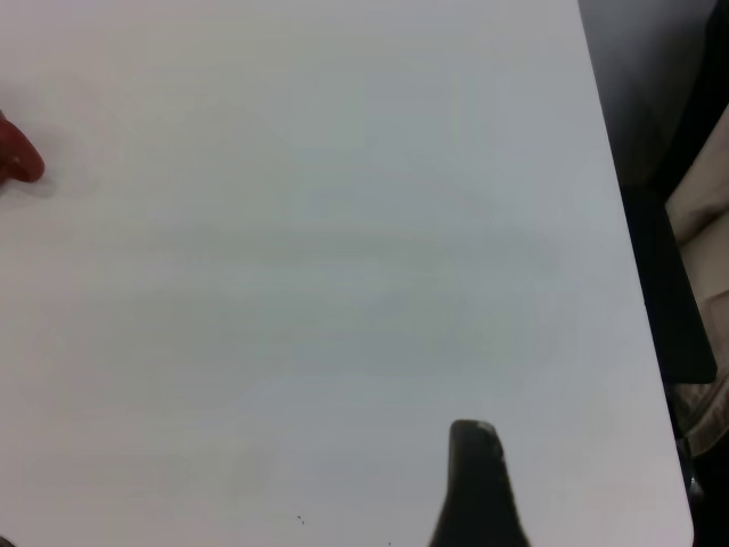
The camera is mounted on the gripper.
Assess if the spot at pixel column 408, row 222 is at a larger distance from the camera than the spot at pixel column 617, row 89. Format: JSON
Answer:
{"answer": false}
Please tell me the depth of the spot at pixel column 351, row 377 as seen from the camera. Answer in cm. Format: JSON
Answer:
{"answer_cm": 49}
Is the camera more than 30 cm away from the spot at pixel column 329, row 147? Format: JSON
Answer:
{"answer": true}
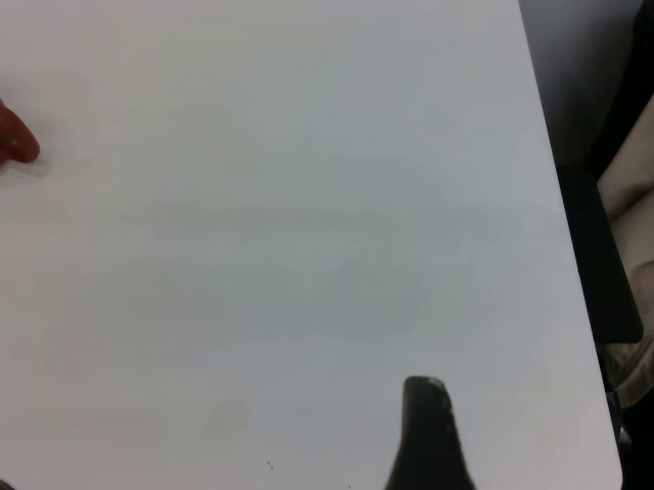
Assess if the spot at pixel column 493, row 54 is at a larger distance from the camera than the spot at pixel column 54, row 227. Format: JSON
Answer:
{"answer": true}
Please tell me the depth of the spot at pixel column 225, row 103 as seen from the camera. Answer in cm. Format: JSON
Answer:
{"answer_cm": 61}
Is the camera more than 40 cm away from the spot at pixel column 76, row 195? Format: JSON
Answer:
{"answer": true}
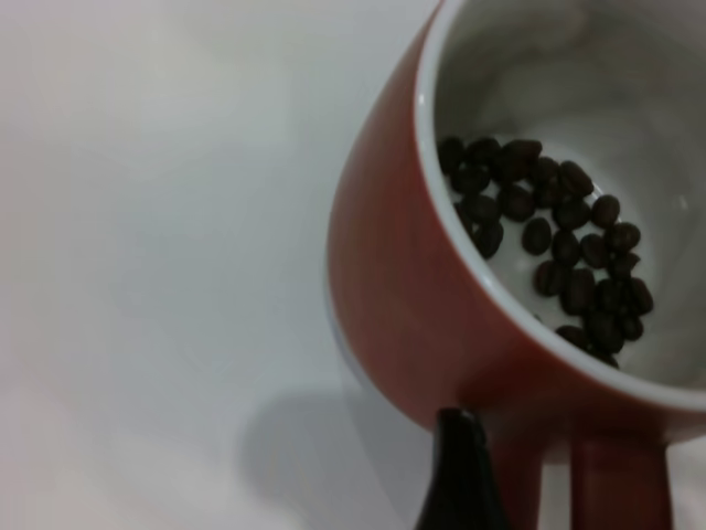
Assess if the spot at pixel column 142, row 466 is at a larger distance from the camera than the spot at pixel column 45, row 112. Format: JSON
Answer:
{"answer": false}
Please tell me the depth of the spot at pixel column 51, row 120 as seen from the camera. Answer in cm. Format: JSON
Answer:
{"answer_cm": 19}
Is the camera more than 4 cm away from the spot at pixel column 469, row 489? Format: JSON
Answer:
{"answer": true}
